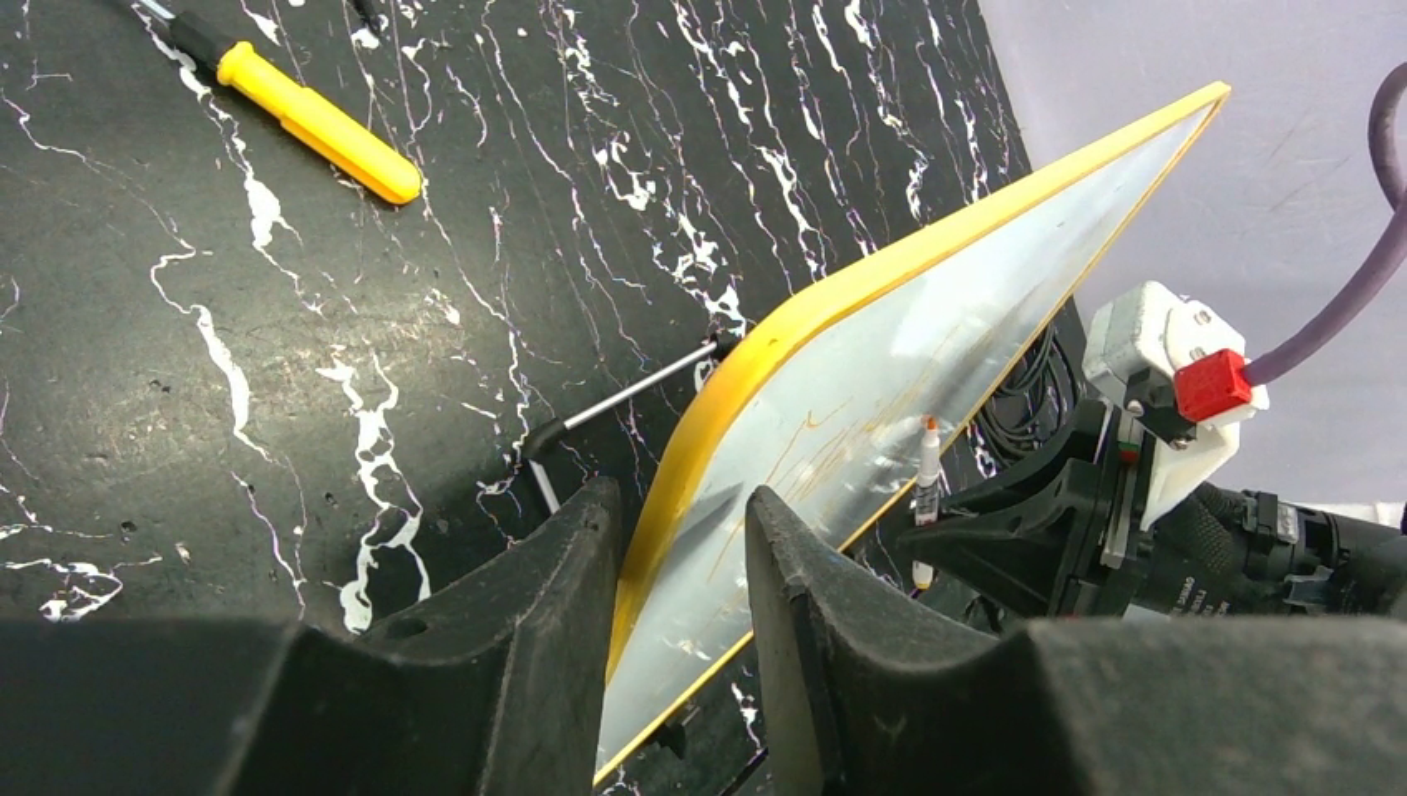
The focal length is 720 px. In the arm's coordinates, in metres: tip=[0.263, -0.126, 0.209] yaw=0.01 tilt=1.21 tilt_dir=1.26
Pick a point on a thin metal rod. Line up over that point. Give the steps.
Thin metal rod: at (657, 377)
Where the gripper would land: (384, 523)
Offset right in the picture ≈ 0.139 m
Offset up in the picture ≈ 0.086 m
Picture right, in the arm's axes = (cos(yaw), sin(yaw)) = (cos(0.01), sin(0.01)) = (1.000, 0.010)
Picture up, in the arm's axes = (-sin(yaw), cos(yaw)) = (-0.010, 1.000)
Move = offset right × picture right + offset up × picture up = 0.139 × (1.000, 0.010) + 0.086 × (-0.010, 1.000) = (0.138, 0.087) m
New position = tip + move = (0.263, -0.126) + (0.138, 0.087) = (0.401, -0.039) m
Length of the move = √(0.138² + 0.087²) = 0.163 m
Lined up already (within 0.02 m)? 0.163 ≥ 0.02, so no
